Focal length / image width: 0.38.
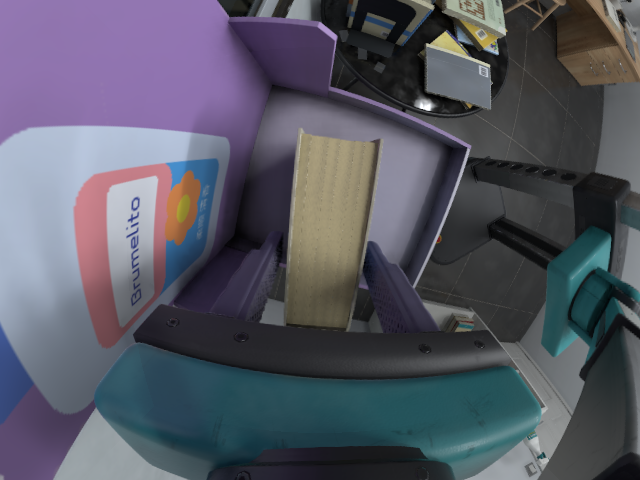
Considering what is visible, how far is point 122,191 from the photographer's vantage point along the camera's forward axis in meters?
0.09

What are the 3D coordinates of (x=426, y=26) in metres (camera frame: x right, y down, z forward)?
(0.319, -0.639, 0.488)

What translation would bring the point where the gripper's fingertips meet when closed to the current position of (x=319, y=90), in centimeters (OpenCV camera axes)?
(-0.3, -19.2, 5.5)

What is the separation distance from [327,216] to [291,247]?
31 millimetres

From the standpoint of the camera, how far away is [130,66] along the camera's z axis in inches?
2.51

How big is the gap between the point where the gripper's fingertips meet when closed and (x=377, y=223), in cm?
16.5

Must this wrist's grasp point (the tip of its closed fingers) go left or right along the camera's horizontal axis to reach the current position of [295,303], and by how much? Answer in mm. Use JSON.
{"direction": "left", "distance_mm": 20}

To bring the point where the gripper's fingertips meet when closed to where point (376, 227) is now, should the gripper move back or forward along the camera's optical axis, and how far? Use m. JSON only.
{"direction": "forward", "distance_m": 0.142}

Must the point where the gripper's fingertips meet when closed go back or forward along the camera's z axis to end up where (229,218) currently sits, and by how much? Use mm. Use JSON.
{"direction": "forward", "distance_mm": 99}

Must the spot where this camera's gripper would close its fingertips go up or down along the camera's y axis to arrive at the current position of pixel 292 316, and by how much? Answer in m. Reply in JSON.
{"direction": "down", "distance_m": 0.049}

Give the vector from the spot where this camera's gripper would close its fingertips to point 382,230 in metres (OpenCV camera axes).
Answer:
(0.089, -0.022, 0.144)

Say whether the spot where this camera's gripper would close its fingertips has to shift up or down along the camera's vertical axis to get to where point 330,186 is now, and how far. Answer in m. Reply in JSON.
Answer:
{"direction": "up", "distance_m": 0.040}

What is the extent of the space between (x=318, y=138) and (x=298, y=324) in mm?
132

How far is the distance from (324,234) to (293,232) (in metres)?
0.02

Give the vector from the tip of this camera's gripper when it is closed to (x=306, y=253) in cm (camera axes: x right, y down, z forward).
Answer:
(-1.1, 0.1, -4.8)

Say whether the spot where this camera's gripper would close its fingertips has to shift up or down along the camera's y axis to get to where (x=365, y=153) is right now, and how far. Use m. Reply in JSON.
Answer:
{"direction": "up", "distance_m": 0.060}

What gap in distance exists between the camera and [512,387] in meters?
0.05

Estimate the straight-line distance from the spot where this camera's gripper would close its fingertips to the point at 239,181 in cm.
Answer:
16.6

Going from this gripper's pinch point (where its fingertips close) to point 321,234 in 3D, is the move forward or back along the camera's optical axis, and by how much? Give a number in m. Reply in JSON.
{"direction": "back", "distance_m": 0.053}

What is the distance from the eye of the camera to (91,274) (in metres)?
0.08
